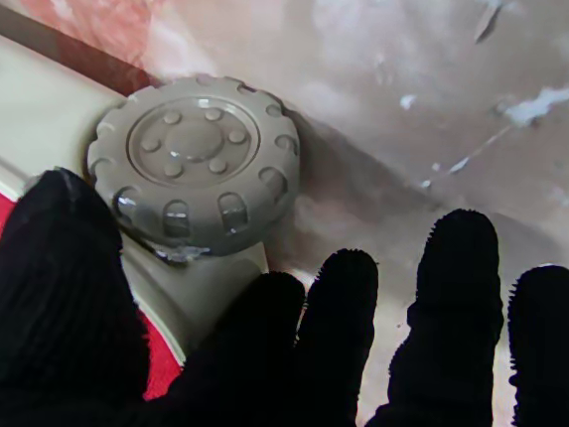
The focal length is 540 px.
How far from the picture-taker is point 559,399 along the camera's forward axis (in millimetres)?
104

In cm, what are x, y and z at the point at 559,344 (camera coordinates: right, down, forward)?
(5.1, 2.5, 10.9)

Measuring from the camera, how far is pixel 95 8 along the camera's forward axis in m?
0.171

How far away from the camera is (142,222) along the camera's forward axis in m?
0.124

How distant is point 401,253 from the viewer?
0.579 ft

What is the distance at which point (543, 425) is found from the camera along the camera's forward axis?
10.3cm

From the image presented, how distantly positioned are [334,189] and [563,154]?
6.6 cm

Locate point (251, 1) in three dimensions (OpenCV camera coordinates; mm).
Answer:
(-9, -54, 137)

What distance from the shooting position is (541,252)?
147mm

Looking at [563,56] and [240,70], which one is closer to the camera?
[563,56]

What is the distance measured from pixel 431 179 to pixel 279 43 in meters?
0.054

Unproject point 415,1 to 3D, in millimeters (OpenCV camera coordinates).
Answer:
(27, -44, 116)

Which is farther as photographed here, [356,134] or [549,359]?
[356,134]

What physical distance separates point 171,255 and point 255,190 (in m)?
0.026

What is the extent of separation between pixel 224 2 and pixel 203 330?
85 mm

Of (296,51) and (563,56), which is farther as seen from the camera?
(296,51)

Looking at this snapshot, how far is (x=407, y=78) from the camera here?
0.427 ft

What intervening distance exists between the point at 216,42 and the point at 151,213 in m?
0.058

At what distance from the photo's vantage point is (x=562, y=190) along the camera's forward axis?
0.428 feet

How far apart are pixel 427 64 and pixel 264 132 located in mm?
42

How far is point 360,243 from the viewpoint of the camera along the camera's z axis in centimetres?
18.4
